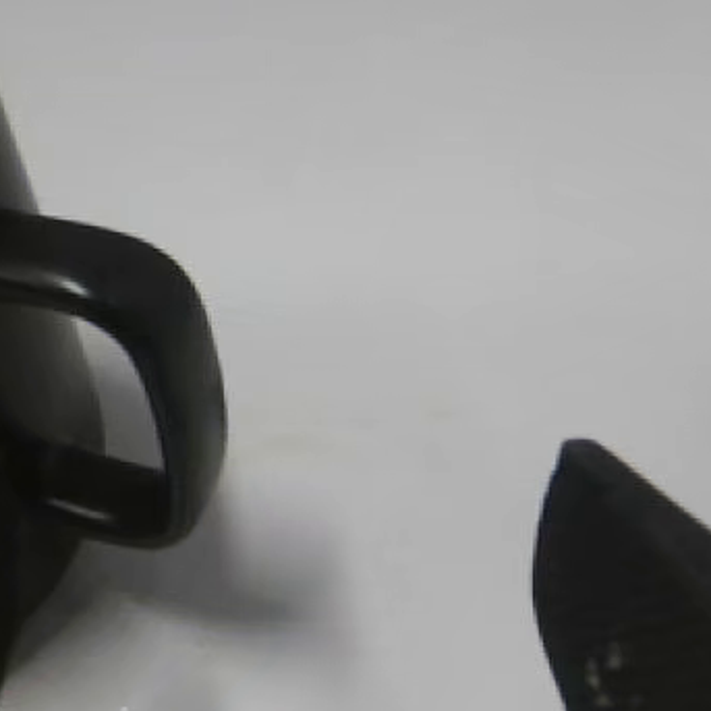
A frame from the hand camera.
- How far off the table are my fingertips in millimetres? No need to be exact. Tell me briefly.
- I'd estimate 48 mm.
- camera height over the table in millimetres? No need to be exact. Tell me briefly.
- It's 150 mm up.
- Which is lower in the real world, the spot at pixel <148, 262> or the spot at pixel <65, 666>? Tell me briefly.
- It's the spot at pixel <65, 666>.
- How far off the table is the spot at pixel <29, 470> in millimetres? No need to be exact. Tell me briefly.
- Its height is 34 mm.
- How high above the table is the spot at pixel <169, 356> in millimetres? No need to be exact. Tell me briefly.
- Its height is 63 mm.
